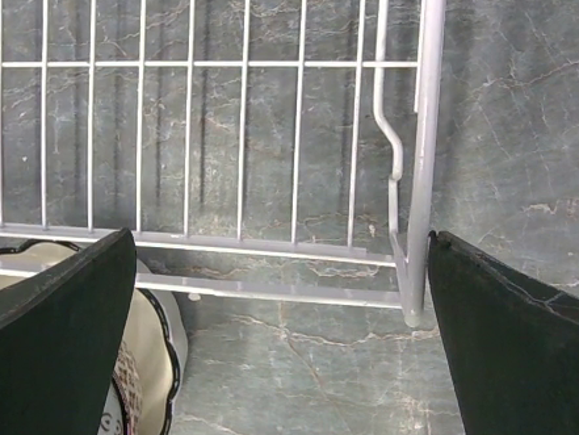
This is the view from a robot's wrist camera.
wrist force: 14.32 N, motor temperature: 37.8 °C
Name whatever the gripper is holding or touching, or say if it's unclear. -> Possibly the white wire rack, but contact is unclear
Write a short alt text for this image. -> White wire rack on a grey marbled surface
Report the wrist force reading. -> 14.32 N
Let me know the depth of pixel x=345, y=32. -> Roughly 26.8 cm
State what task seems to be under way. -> Gripping or moving a white wire rack
